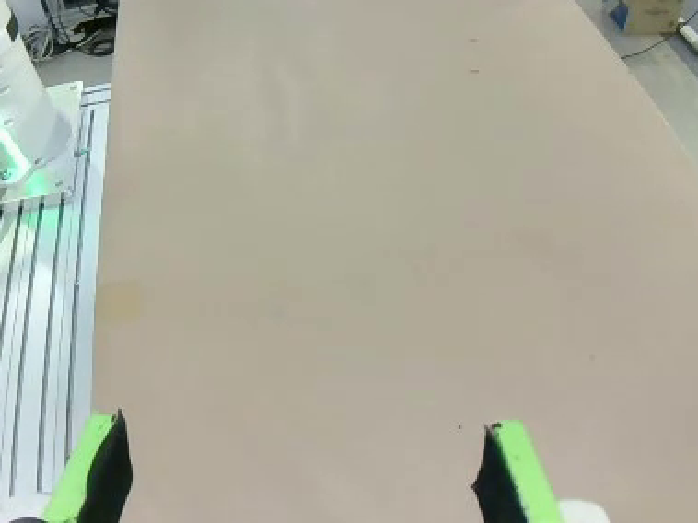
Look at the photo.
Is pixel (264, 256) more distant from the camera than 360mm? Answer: yes
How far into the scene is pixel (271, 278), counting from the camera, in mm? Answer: approx. 556mm
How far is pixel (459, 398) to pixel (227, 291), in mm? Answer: approx. 211mm
